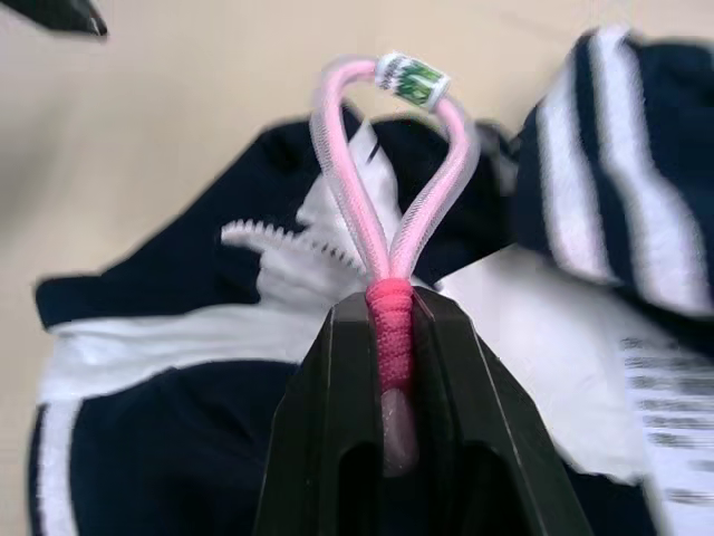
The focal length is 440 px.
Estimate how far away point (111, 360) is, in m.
0.157
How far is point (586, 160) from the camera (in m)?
0.153
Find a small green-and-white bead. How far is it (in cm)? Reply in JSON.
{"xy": [413, 78], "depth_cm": 10.9}
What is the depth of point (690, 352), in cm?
12.6
